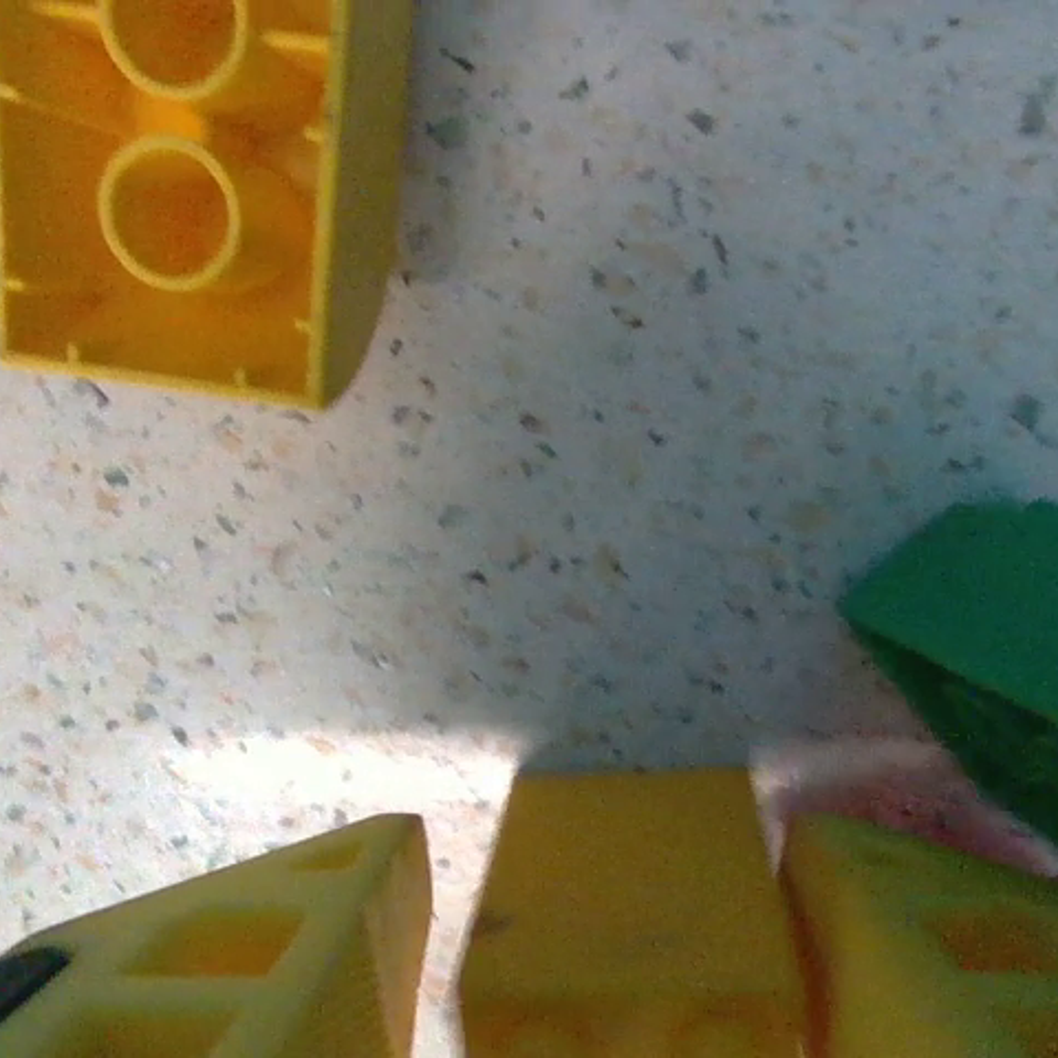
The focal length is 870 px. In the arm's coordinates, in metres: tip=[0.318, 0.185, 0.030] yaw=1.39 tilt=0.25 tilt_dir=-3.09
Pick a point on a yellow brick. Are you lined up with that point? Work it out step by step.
Yellow brick: at (622, 926)
Where the gripper would land: (604, 858)
Offset right in the picture ≈ 0.003 m
Offset up in the picture ≈ 0.003 m
Picture right, in the arm's axes = (cos(yaw), sin(yaw)) = (cos(1.39), sin(1.39)) = (0.180, 0.984)
Picture up, in the arm's axes = (-sin(yaw), cos(yaw)) = (-0.984, 0.180)
Move = offset right · picture right + offset up · picture up = 0.003 · (0.180, 0.984) + 0.003 · (-0.984, 0.180) = (-0.002, 0.003) m
Target = tip + move = (0.318, 0.185) + (-0.002, 0.003) = (0.316, 0.188) m
Length of the move = √((-0.002)² + 0.003²) = 0.004 m
Lined up (within 0.02 m)? 0.004 < 0.02, so yes
